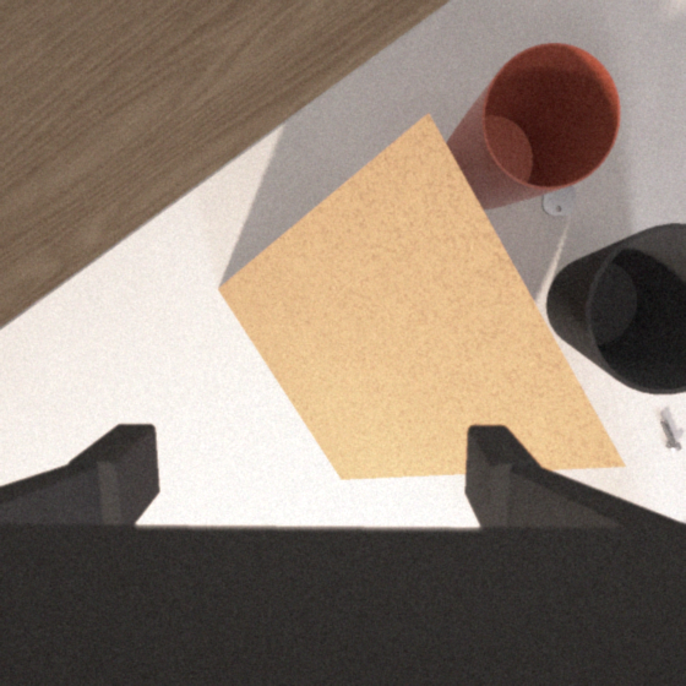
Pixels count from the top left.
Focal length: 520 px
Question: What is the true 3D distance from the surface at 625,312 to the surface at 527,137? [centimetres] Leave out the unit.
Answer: 13.4

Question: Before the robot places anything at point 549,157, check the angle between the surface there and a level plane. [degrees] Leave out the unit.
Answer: 88

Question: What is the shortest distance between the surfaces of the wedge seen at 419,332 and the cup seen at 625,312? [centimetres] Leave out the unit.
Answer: 3.7

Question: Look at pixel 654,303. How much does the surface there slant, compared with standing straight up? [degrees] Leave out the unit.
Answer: 10

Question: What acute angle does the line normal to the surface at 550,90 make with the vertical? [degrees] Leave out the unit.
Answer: 88

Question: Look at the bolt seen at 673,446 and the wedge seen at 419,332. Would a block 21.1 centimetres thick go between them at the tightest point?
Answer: No

